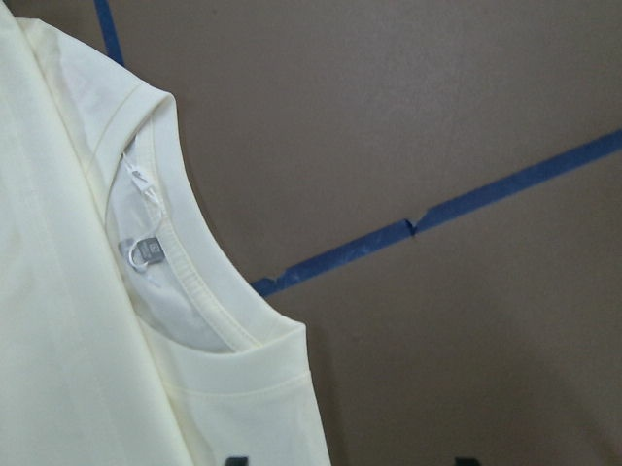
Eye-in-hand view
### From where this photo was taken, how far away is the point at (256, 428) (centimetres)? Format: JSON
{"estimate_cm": 21.8}

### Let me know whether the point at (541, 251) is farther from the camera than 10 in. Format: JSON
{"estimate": false}

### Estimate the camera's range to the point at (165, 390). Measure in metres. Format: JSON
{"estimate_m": 0.233}

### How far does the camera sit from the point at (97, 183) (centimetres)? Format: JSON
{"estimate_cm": 27.9}

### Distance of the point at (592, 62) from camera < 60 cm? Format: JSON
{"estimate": true}

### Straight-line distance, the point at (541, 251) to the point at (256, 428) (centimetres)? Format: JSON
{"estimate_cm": 16.1}

